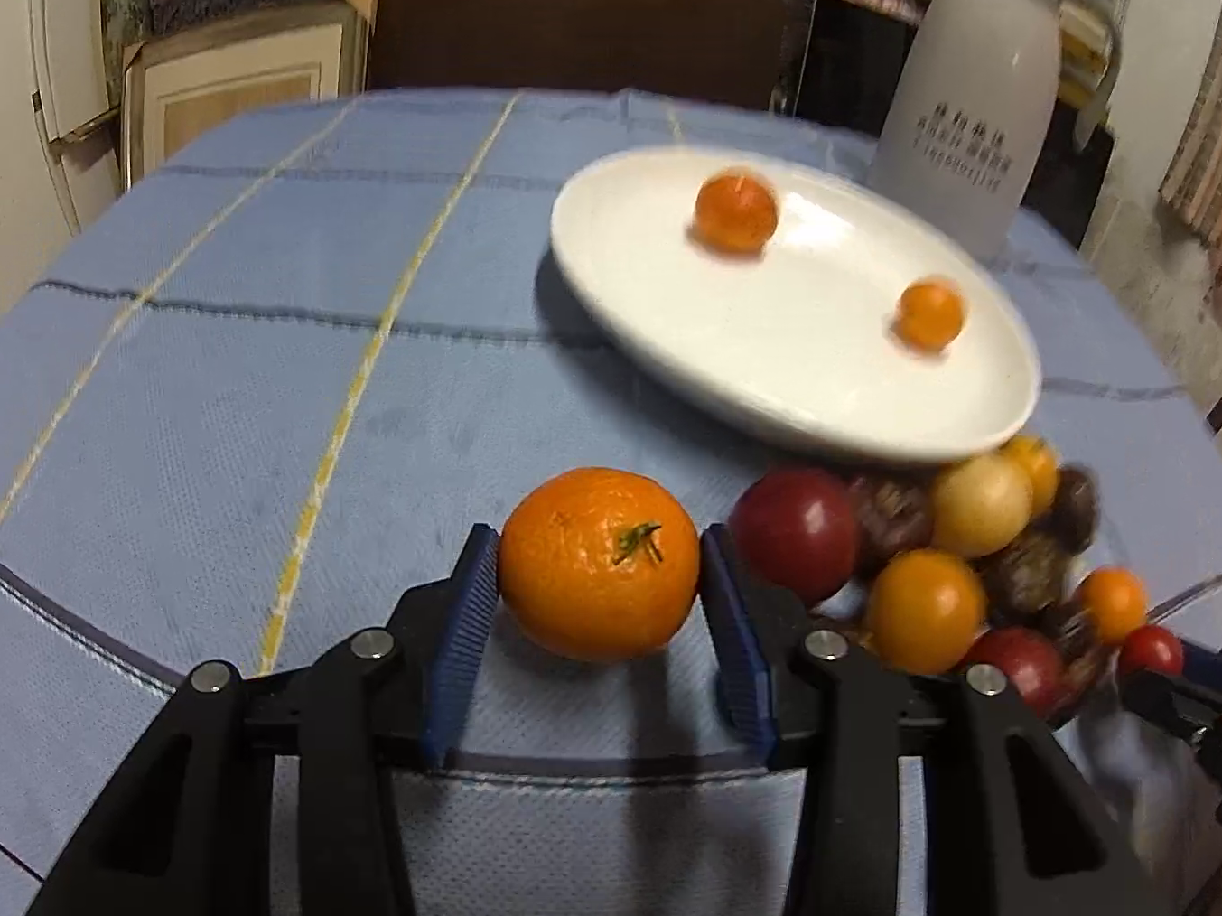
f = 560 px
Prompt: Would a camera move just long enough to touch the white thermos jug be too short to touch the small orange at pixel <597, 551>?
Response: no

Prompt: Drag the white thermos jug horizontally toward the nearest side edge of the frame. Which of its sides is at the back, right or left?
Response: left

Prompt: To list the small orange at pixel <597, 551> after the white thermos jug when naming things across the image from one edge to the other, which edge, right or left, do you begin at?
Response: right

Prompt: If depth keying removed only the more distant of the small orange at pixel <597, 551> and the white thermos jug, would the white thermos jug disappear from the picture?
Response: yes

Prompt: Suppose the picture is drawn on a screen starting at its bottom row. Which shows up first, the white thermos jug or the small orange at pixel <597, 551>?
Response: the small orange

